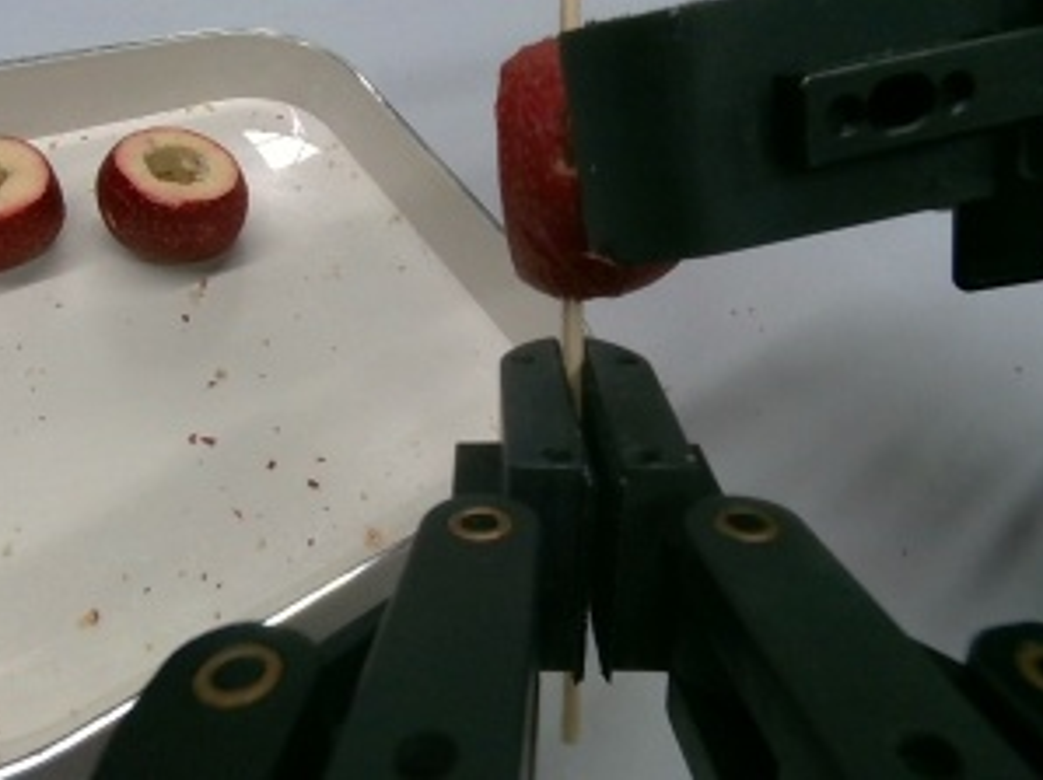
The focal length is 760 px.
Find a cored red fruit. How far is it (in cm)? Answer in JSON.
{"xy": [554, 260], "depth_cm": 8.5}
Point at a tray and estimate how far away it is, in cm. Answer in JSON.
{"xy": [96, 445], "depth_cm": 14.5}
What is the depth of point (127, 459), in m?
0.14
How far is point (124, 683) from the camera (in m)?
0.12
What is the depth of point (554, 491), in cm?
7.7
